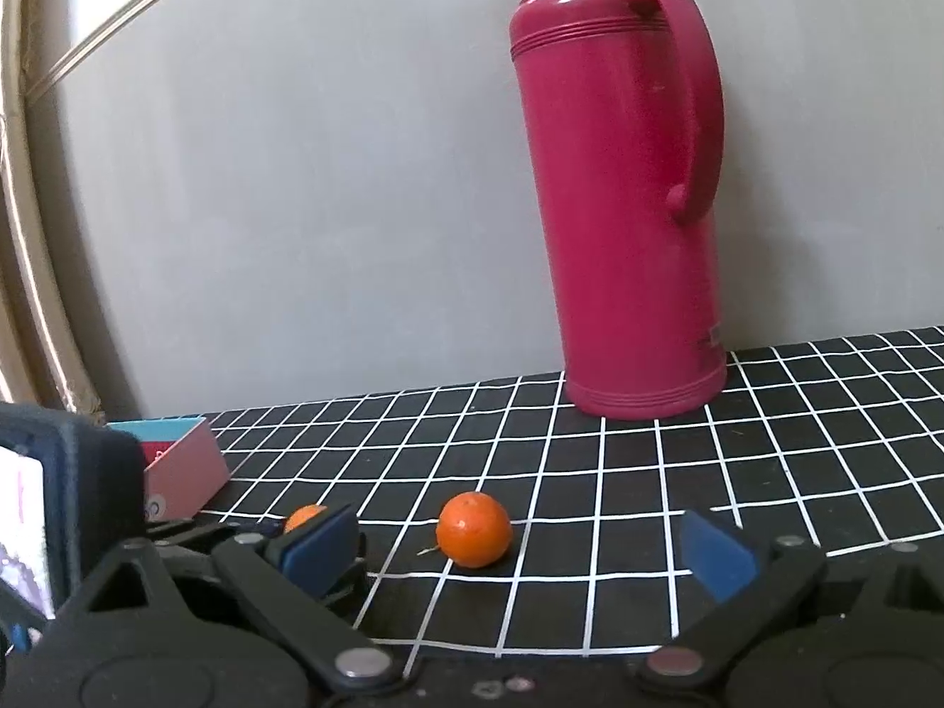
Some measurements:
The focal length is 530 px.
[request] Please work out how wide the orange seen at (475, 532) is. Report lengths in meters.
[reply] A gripper closing on the orange seen at (475, 532) needs an opening of about 0.039 m.
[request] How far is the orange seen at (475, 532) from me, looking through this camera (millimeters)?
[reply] The orange seen at (475, 532) lies at roughly 255 mm from the camera.
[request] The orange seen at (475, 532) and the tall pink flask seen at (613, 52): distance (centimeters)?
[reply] A string stretched from the orange seen at (475, 532) to the tall pink flask seen at (613, 52) would measure 29.2 cm.
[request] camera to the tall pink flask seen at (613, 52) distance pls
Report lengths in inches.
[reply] Seen from the camera, the tall pink flask seen at (613, 52) lies at a depth of 11.0 in.
